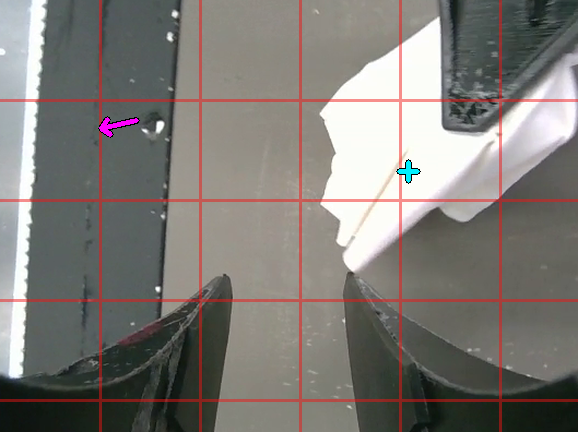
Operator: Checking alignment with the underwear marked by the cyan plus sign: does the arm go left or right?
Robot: right
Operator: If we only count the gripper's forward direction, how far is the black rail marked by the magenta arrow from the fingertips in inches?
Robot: approx. 7.4 in
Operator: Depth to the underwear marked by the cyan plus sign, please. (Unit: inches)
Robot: approx. 5.7 in
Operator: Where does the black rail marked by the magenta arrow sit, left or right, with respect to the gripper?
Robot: left
